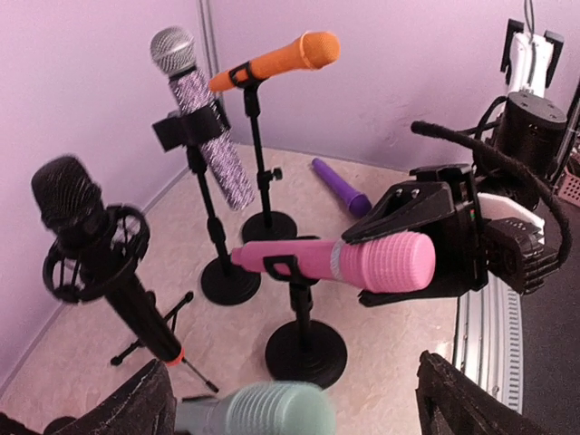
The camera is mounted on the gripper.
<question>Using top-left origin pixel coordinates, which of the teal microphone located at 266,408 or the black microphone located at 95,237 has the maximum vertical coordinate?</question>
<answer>the teal microphone</answer>
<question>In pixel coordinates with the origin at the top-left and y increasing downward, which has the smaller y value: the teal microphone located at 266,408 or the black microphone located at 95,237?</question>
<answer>the black microphone</answer>
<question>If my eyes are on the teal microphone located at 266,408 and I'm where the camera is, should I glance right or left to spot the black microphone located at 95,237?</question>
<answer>left</answer>
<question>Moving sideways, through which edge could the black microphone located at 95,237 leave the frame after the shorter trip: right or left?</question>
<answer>left</answer>
